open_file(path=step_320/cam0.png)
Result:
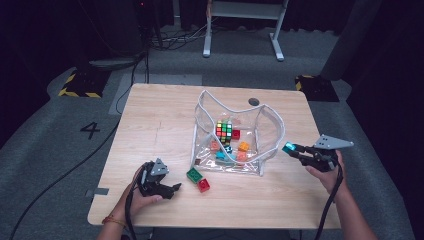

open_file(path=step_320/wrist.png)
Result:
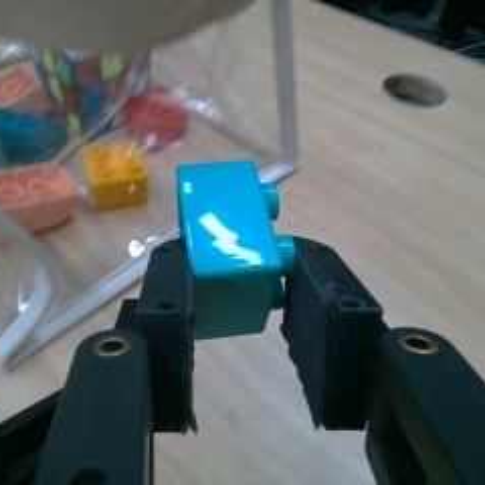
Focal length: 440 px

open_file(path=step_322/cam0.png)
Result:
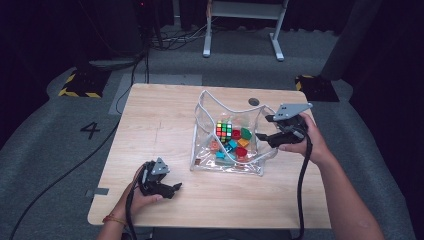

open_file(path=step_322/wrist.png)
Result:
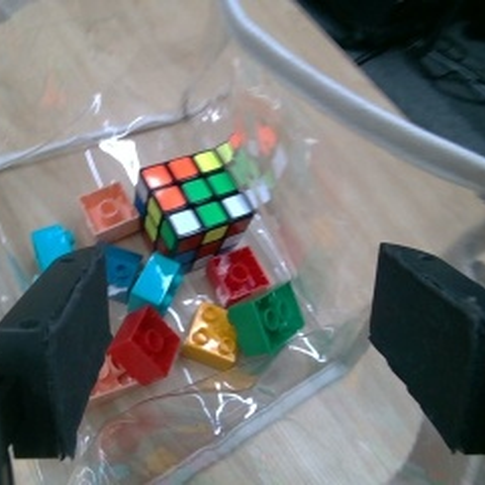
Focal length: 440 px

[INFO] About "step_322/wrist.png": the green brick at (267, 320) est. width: 0.04 m
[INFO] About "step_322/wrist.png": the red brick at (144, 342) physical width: 0.04 m
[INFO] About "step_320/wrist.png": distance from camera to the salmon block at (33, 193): 0.23 m
